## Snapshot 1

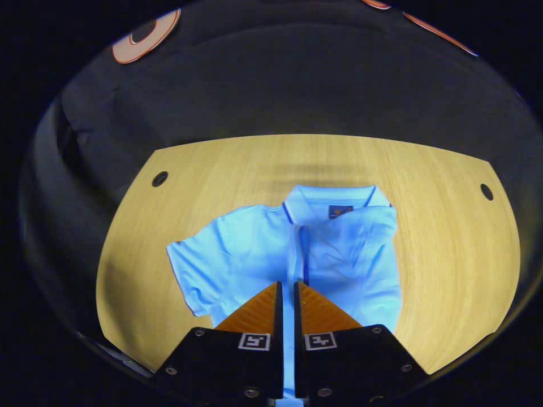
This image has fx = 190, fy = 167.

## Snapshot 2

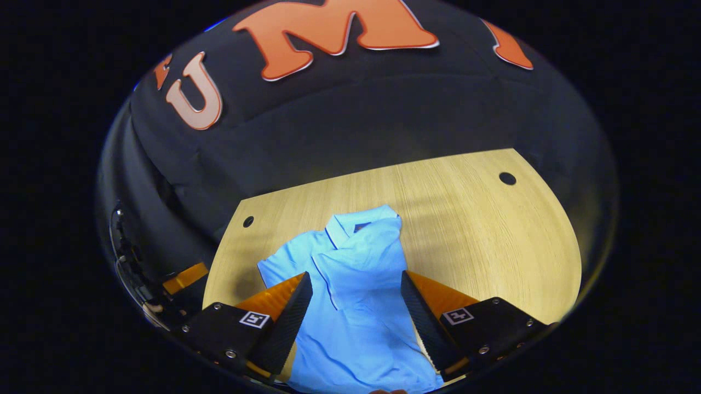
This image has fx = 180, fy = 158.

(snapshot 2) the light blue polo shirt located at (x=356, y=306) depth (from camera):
267 mm.
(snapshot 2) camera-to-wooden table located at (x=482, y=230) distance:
289 mm.
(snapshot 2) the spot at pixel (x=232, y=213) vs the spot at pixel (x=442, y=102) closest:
The spot at pixel (x=442, y=102).
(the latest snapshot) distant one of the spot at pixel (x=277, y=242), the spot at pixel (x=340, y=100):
The spot at pixel (x=277, y=242).
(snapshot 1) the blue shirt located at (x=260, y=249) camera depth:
259 mm.
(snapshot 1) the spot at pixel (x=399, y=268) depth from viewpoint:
202 mm.
